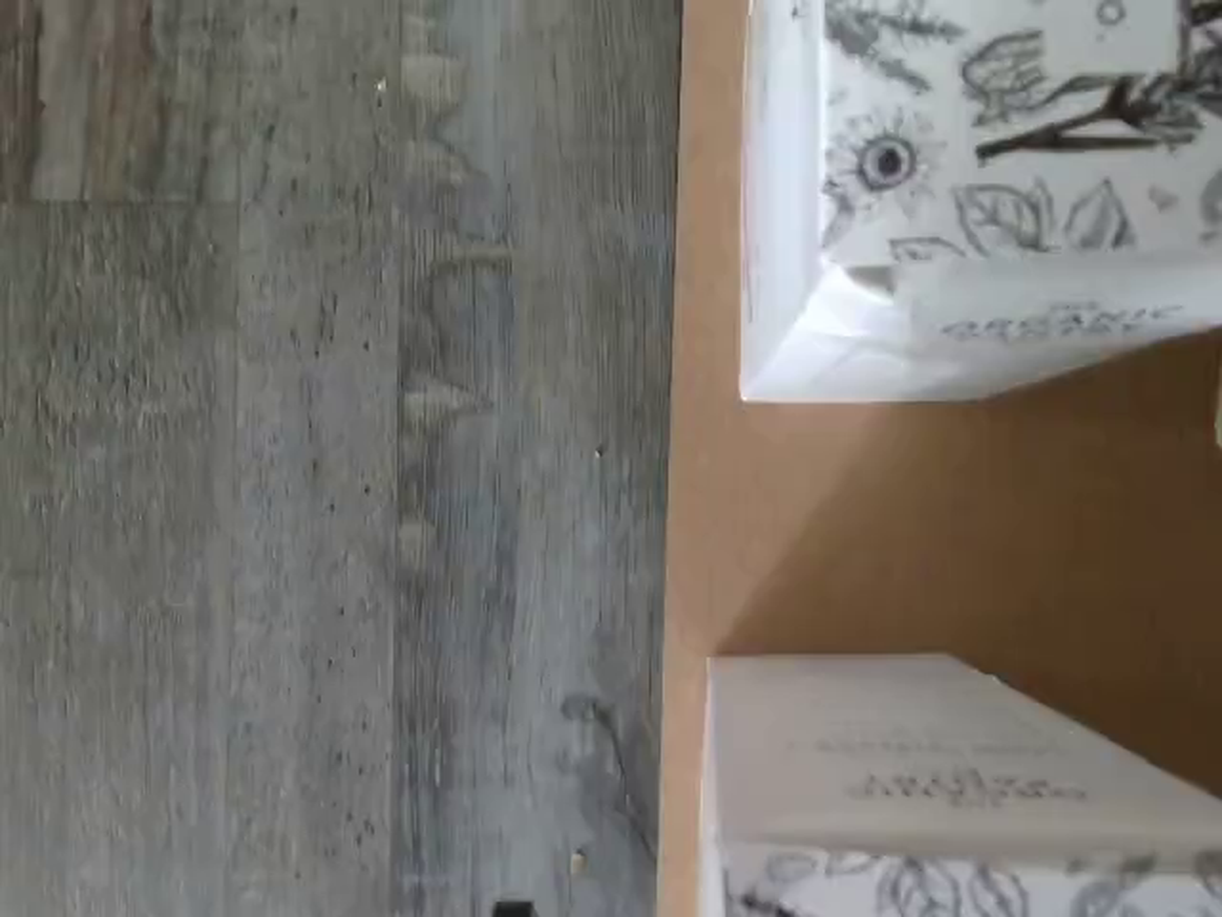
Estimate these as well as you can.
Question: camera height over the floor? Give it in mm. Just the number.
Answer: 389

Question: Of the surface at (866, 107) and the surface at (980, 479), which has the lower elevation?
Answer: surface at (980, 479)

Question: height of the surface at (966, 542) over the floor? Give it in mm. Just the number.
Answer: 74

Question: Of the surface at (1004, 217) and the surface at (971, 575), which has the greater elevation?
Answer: surface at (1004, 217)

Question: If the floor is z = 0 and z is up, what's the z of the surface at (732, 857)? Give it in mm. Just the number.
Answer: 255

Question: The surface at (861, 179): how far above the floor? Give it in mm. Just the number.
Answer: 255

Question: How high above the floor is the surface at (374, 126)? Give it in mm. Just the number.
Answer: 0

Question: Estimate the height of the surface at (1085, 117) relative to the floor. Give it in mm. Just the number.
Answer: 259

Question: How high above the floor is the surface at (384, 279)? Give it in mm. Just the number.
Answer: 0

